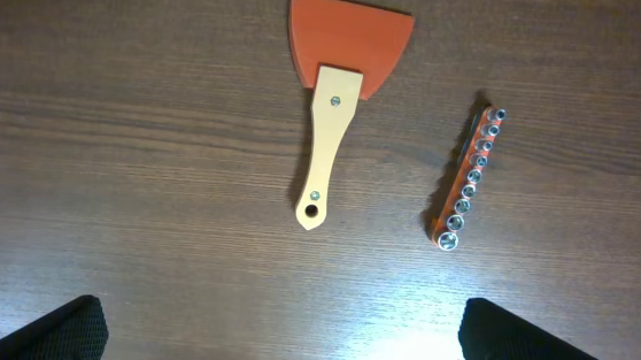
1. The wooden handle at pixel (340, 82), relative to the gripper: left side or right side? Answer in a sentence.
Horizontally, the wooden handle is offset from the gripper to the right.
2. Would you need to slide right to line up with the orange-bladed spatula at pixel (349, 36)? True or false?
true
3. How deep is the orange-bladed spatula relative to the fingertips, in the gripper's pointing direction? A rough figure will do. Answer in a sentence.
The approach depth from the fingertips to the orange-bladed spatula is about 9 inches.
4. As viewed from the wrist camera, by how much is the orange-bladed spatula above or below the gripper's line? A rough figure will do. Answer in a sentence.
Viewed through the wrist-mounted camera, the orange-bladed spatula is displaced vertically from the gripper's boresight by 2 inches up.
